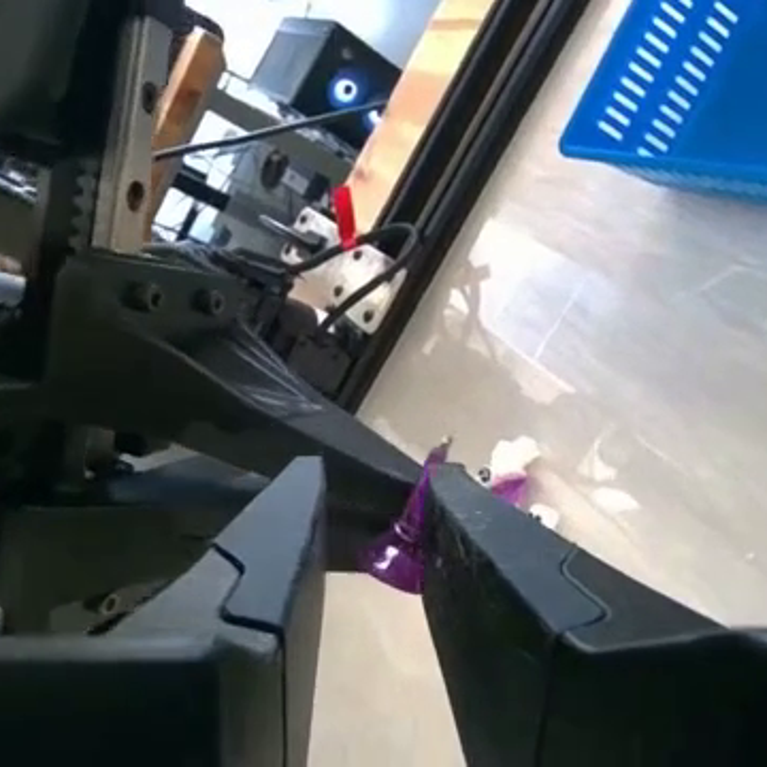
To end up at the blue basket seen at (721, 77), should the small purple cone-shaped trinket seen at (395, 557) be nudged left or right?
right
From the camera's viewpoint, does the blue basket seen at (721, 77) sit closer or farther than the small purple cone-shaped trinket seen at (395, 557)?
farther
